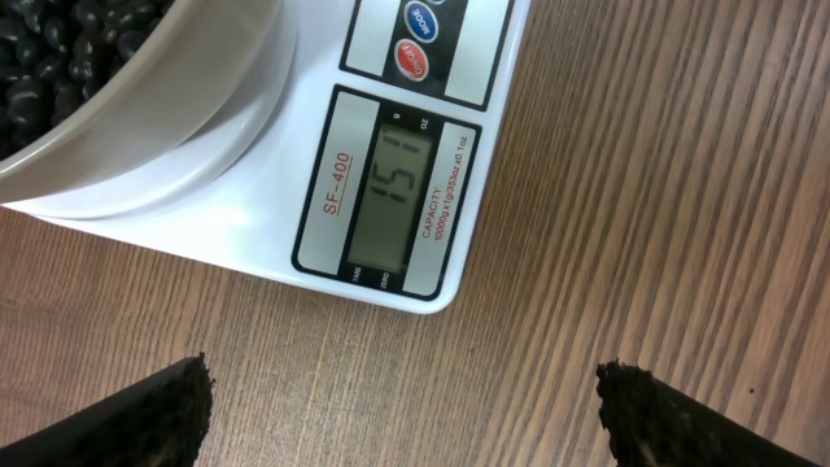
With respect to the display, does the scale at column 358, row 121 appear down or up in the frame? up
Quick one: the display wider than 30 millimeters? no
